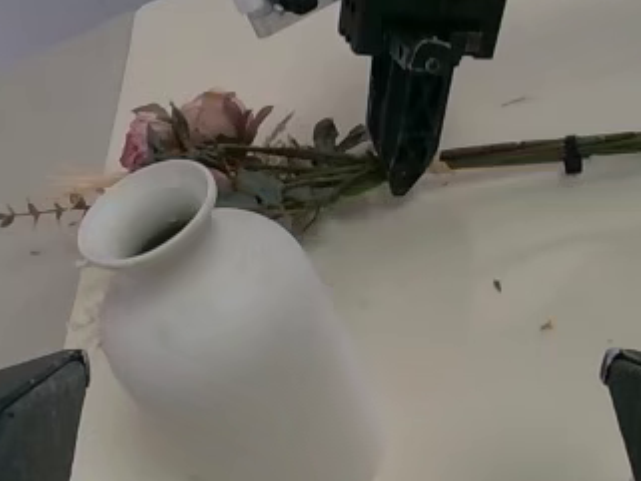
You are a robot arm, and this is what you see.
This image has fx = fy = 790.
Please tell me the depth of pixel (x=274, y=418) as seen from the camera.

26.6 cm.

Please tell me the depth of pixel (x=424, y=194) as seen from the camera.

40.8 cm.

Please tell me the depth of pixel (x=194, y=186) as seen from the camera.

25.4 cm.

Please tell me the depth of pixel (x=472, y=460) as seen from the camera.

29.1 cm.

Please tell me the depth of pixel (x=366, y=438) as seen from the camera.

29.8 cm.

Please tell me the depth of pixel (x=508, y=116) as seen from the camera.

43.2 cm.

